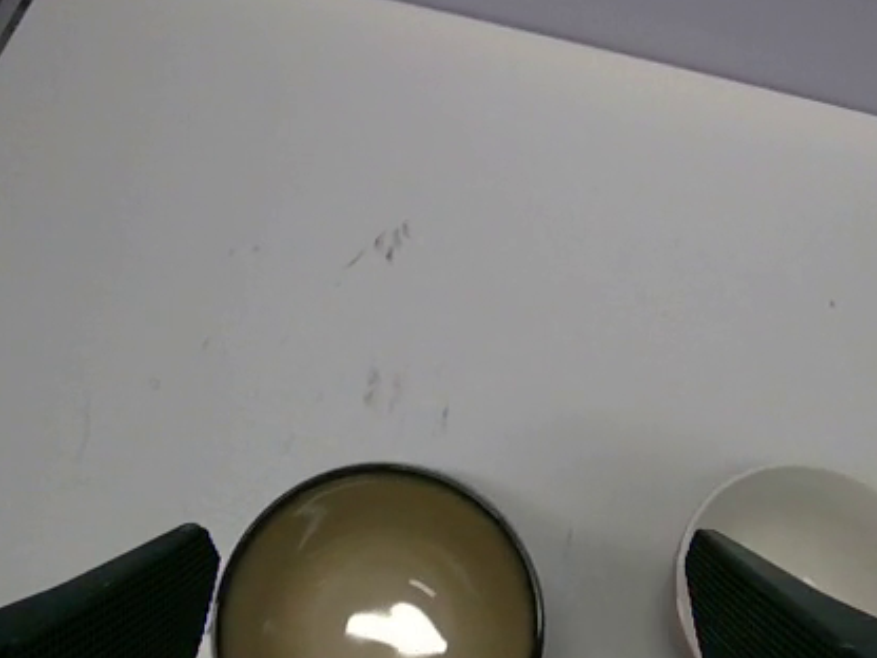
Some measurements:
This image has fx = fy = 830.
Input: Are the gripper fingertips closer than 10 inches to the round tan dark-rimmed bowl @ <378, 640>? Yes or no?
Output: Yes.
